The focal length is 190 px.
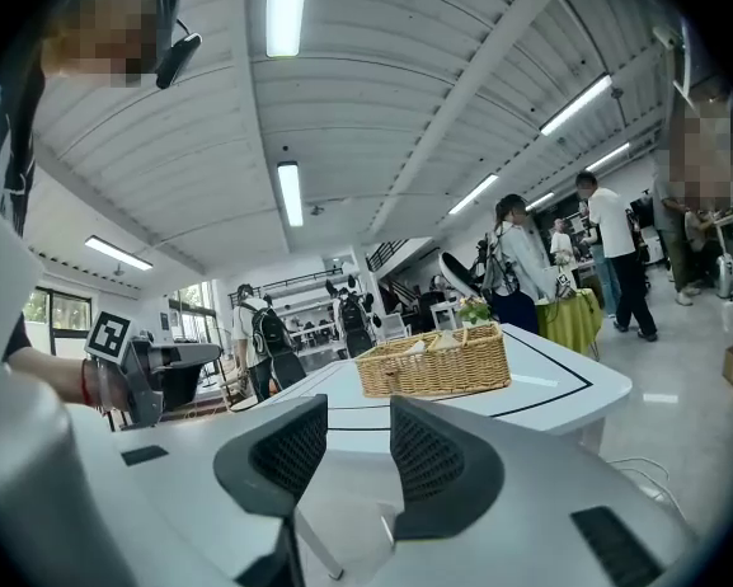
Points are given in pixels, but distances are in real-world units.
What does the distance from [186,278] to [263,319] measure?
11.428 feet

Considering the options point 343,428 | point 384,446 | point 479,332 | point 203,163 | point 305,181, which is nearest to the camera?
point 384,446

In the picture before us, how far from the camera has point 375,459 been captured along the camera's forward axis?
8.35 inches

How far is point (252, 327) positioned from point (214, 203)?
1.926 meters

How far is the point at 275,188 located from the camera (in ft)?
7.439

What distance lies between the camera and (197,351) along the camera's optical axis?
0.204 m

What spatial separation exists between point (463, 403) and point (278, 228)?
3.466m

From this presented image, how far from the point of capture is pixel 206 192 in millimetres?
1833

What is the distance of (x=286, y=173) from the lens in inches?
67.45

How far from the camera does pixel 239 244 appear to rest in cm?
319.2

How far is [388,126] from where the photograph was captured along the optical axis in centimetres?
188.9

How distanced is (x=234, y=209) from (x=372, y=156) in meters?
2.100

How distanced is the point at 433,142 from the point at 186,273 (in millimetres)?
4954

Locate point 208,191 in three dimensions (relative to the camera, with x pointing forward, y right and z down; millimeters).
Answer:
(1830, -1959, -1319)

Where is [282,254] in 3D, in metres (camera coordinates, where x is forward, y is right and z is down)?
(4.031, -1.869, -0.882)

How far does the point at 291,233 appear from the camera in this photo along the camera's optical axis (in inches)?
143.39

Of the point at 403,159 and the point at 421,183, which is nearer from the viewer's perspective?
the point at 403,159

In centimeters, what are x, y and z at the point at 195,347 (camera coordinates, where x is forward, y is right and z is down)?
(20.4, -23.9, 7.3)

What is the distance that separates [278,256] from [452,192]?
4.046 meters

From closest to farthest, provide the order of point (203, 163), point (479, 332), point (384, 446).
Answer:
point (384, 446), point (479, 332), point (203, 163)

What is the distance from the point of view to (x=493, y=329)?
14.28 inches

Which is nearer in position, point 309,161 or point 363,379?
point 363,379

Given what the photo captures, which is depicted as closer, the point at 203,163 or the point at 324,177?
the point at 203,163
